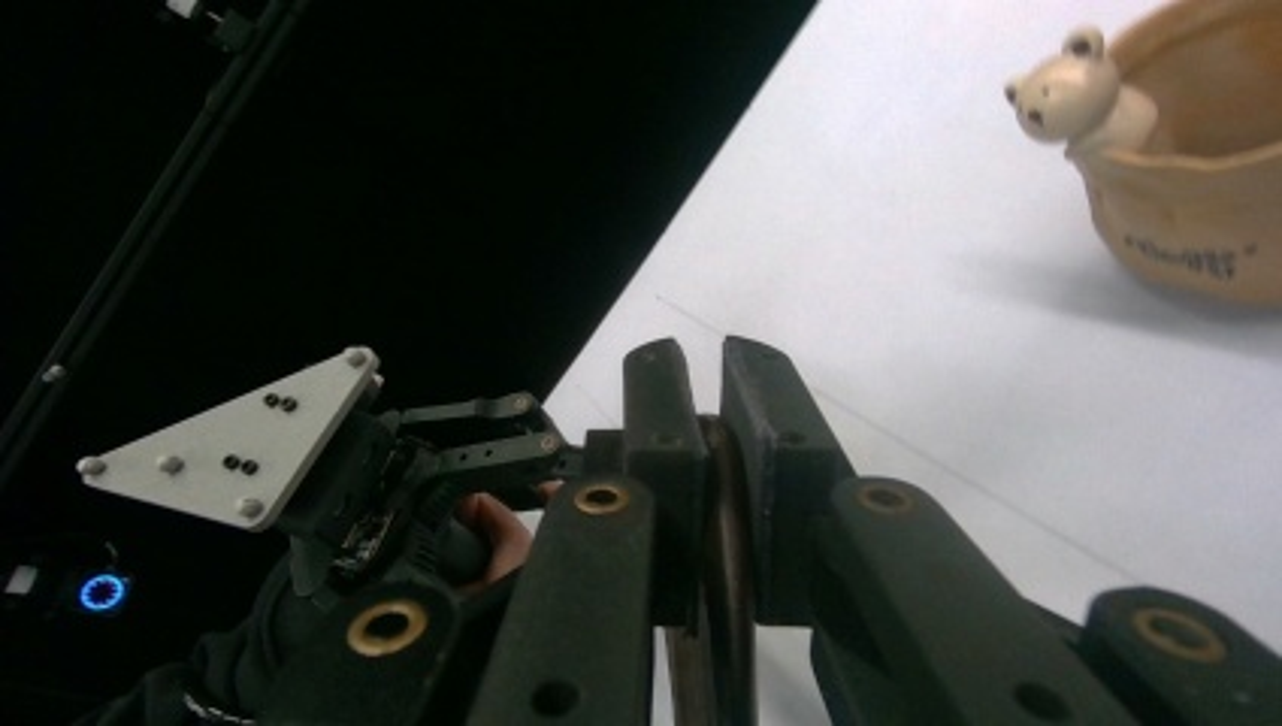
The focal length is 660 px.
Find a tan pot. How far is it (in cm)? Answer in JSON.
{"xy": [1186, 192], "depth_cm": 18.2}
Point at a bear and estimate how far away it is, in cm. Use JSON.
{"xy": [1074, 101], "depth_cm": 18.9}
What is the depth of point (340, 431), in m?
0.210
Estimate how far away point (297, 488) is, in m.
0.199
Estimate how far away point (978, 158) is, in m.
0.336
